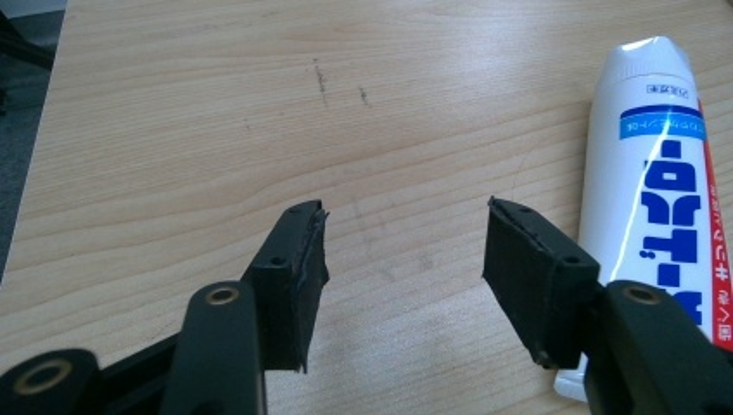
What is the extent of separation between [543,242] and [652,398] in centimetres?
3.2

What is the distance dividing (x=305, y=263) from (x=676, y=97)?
16.3 centimetres

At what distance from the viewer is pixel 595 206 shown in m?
0.145

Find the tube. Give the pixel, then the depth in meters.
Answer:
[654, 173], 0.138 meters

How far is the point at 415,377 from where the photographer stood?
0.131 meters

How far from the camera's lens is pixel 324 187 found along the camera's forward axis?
0.174 m

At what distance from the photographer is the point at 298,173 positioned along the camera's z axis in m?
0.179

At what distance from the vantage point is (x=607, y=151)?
0.152 meters

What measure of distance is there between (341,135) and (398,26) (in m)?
0.098

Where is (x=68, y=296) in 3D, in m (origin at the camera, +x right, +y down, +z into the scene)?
(-0.120, 0.036, 0.150)

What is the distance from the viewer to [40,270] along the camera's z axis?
0.156 m

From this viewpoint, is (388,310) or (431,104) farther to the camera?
(431,104)

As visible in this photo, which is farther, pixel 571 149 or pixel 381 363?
pixel 571 149

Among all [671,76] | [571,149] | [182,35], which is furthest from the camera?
[182,35]

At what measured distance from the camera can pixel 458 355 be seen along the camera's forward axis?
135 mm

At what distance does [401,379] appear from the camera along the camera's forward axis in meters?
0.131

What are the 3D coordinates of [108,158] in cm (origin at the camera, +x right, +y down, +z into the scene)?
(-13.0, -2.5, 18.7)

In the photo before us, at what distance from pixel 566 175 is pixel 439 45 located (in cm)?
11.0
